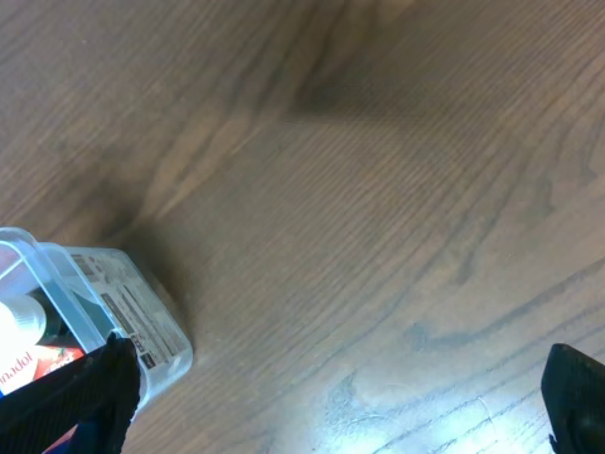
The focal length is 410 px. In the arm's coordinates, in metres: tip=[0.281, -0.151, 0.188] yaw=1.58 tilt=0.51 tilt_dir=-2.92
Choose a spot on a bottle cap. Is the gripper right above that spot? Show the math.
Bottle cap: pixel (4, 323)
Where the gripper would land: (374, 295)
Error right in the picture ≈ -0.176 m
Error up in the picture ≈ -0.006 m
Picture right, in the arm's axes = (cos(yaw), sin(yaw)) = (cos(1.58), sin(1.58)) = (-0.009, 1.000)
Picture up, in the arm's axes = (-sin(yaw), cos(yaw)) = (-1.000, -0.009)
Move = error right * picture right + error up * picture up = -0.176 * (-0.009, 1.000) + (-0.006) * (-1.000, -0.009) = (0.008, -0.176) m
Goal = tip + move = (0.281, -0.151) + (0.008, -0.176) = (0.289, -0.327) m
Distance to move = sqrt(0.008^2 + (-0.176)^2) = 0.176 m
Lined up (within 0.02 m)? 0.176 >= 0.02, so no
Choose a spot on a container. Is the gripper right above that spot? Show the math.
Container: pixel (87, 279)
Where the gripper would land: (374, 295)
Error right in the picture ≈ -0.169 m
Error up in the picture ≈ 0.013 m
Picture right, in the arm's axes = (cos(yaw), sin(yaw)) = (cos(1.58), sin(1.58)) = (-0.009, 1.000)
Picture up, in the arm's axes = (-sin(yaw), cos(yaw)) = (-1.000, -0.009)
Move = error right * picture right + error up * picture up = -0.169 * (-0.009, 1.000) + 0.013 * (-1.000, -0.009) = (-0.011, -0.169) m
Goal = tip + move = (0.281, -0.151) + (-0.011, -0.169) = (0.270, -0.320) m
Distance to move = sqrt((-0.011)^2 + (-0.169)^2) = 0.169 m
Lined up (within 0.02 m)? 0.169 >= 0.02, so no
